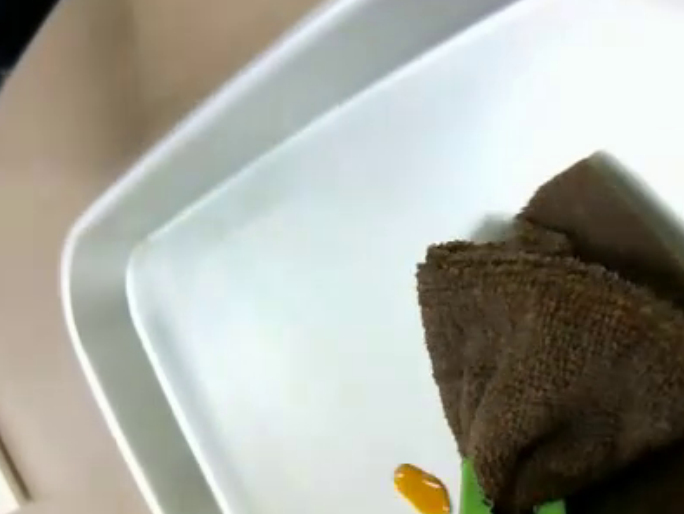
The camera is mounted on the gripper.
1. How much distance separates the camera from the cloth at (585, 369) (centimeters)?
11.1
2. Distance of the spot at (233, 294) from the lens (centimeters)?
22.5
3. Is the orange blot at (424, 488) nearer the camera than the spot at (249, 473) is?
Yep
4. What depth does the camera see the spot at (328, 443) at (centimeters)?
21.5
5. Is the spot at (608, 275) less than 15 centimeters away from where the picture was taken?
Yep
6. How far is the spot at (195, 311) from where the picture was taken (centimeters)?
24.1
